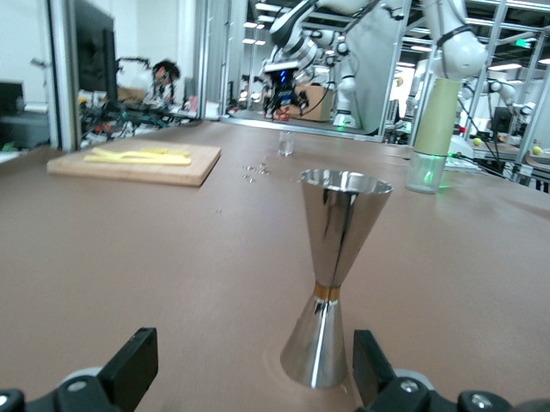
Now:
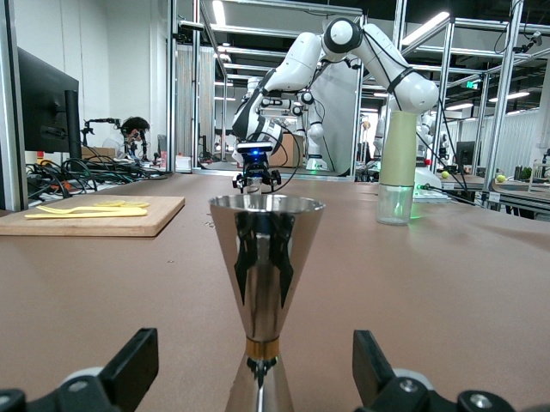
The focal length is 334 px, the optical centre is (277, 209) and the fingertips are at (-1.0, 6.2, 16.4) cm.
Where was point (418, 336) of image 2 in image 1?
[440, 296]
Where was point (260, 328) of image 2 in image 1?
[328, 277]
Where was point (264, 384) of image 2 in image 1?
[325, 320]
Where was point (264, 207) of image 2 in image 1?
[339, 184]
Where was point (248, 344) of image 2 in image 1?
[316, 288]
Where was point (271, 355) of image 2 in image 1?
[333, 299]
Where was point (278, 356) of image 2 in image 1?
[338, 300]
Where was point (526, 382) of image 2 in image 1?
[531, 341]
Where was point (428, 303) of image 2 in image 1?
[450, 269]
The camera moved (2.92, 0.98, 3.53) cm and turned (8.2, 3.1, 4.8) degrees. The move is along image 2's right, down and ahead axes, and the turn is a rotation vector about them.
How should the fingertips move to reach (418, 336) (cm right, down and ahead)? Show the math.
In image 1: (440, 296)
Lens distortion: small
Without the rotation = (440, 296) rotated by (-8.2, -3.1, -4.8) degrees = (434, 333)
Shift in x = 434 − 418 = 16 px
Pixels from centre = 434 − 277 = 157 px
Depth = (focal length × move right − pixels from centre × move ahead) ÷ shift = (334 × 2.92 − 157 × 3.53) ÷ 16 = (975.28 − 554.21) ÷ 16 = 421.07 ÷ 16 = 26.3 cm
Right of the camera = (x − centre x) × depth ÷ focal length = (418 − 277) × 26.3 ÷ 334 = 11.1 cm
Down from the camera = (y − centre y) × depth ÷ focal length = (336 − 209) × 26.3 ÷ 334 = 10.0 cm
From the fingertips = (right, down, depth) − fingertips = (11.1, 10.0, 26.3) − (-1.0, 6.2, 16.4) = (12.1, 3.8, 9.9) cm
If I closed now, would that point be between the fingertips? no
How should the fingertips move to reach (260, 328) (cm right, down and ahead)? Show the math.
In image 1: (328, 277)
Lens distortion: small
Without the rotation = (328, 277) rotated by (-8.2, -3.1, -4.8) degrees = (319, 324)
Shift in x = 319 − 260 = 59 px
Pixels from centre = 319 − 277 = 42 px
Depth = (focal length × move right − pixels from centre × move ahead) ÷ shift = (334 × 2.92 − 42 × 3.53) ÷ 59 = (975.28 − 148.26) ÷ 59 = 827.02 ÷ 59 = 14.0 cm
Right of the camera = (x − centre x) × depth ÷ focal length = (260 − 277) × 14.0 ÷ 334 = -0.7 cm
Down from the camera = (y − centre y) × depth ÷ focal length = (328 − 209) × 14.0 ÷ 334 = 5.0 cm
From the fingertips = (right, down, depth) − fingertips = (-0.7, 5.0, 14.0) − (-1.0, 6.2, 16.4) = (0.3, -1.2, -2.4) cm
If I closed now, would that point be between the fingertips? maybe
